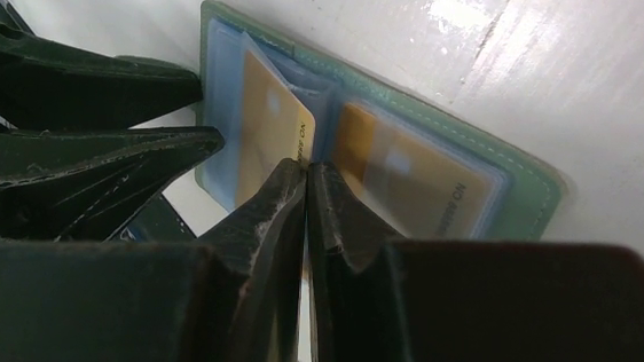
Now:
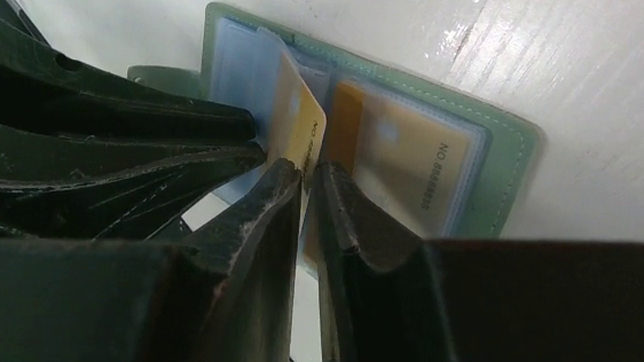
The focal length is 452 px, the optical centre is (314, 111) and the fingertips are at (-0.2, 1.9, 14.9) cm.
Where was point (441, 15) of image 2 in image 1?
[461, 6]
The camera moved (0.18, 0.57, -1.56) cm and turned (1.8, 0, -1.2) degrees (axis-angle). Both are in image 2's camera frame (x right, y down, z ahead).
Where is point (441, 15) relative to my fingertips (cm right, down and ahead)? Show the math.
Match in image 1: (461, 6)
Lens distortion: small
With the camera's turn undone = (461, 6) rotated by (-1.8, 0, 1.2) degrees = (462, 24)
Shift in x = 462 - 441 = 21 px
Pixels from centre = 462 - 314 = 148 px
Depth = (focal length · move right - pixels from centre · move ahead) / shift = (452 · 0.18 - 148 · (-1.56)) / 21 = (81.36 - (-230.88)) / 21 = 312.24 / 21 = 14.9 cm
Right of the camera = (x - centre x) · depth / focal length = (441 - 314) · 14.9 / 452 = 4.2 cm
Down from the camera = (y - centre y) · depth / focal length = (15 - 111) · 14.9 / 452 = -3.2 cm
From the fingertips = (right, down, depth) - fingertips = (4.2, -3.2, 14.9) - (-0.2, 1.9, 14.9) = (4.4, -5.1, 0.0) cm
Is that point where the fingertips would close? no
